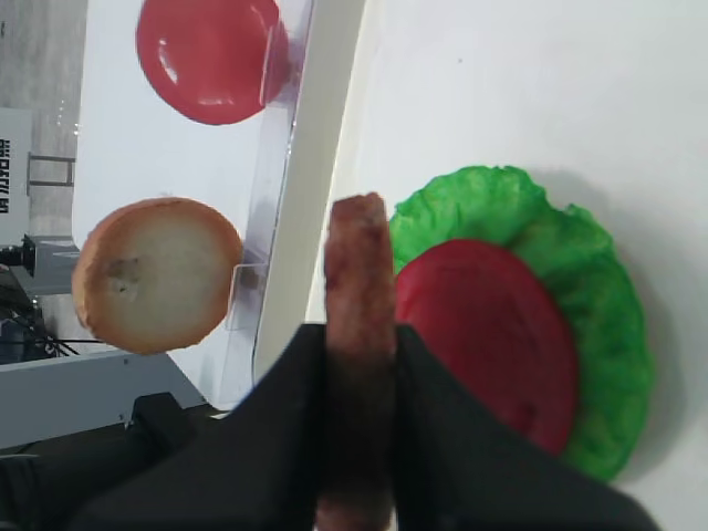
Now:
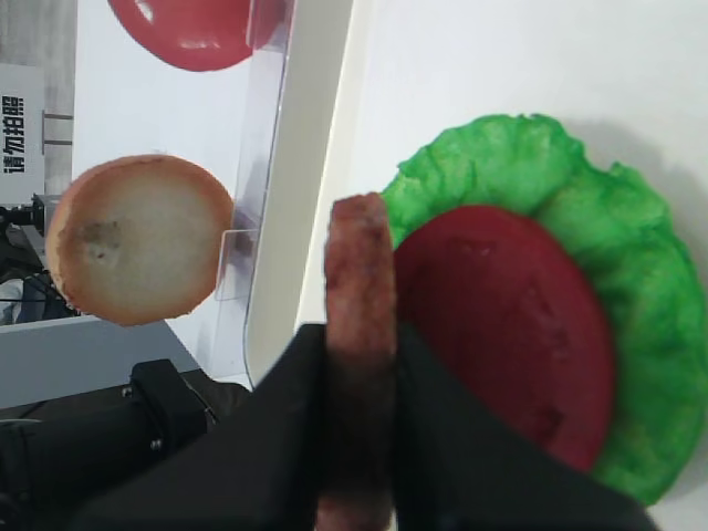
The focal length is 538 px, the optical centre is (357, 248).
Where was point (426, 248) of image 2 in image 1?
[421, 275]
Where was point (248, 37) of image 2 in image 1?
[261, 95]
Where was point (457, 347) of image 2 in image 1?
[449, 358]
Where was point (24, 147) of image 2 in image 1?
[9, 188]
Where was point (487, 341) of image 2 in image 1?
[474, 351]
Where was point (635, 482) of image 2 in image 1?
[597, 462]
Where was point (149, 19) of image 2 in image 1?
[174, 80]
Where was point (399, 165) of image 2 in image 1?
[397, 206]
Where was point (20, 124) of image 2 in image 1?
[6, 165]
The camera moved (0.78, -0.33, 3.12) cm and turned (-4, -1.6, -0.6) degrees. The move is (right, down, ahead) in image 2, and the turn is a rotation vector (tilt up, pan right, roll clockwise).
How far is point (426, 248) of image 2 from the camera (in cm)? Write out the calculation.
In image 1: (421, 275)
Lens distortion: small
With the camera's turn undone = (421, 275) rotated by (4, 1.6, 0.6) degrees = (436, 238)
Parallax in x = 436 - 426 = 10 px
Pixels from centre = 436 - 357 = 79 px
Depth = (focal length · move right - pixels from centre · move ahead) / parallax = (538 · 0.78 - 79 · 3.12) / 10 = (419.64 - 246.48) / 10 = 173.16 / 10 = 17.3 cm
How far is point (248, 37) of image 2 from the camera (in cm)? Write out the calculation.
In image 1: (261, 95)
Lens distortion: small
With the camera's turn undone = (261, 95) rotated by (4, 1.6, 0.6) degrees = (276, 53)
Parallax in x = 276 - 248 = 28 px
Pixels from centre = 276 - 357 = -81 px
Depth = (focal length · move right - pixels from centre · move ahead) / parallax = (538 · 0.78 - (-81) · 3.12) / 28 = (419.64 - (-252.72)) / 28 = 672.36 / 28 = 24.0 cm
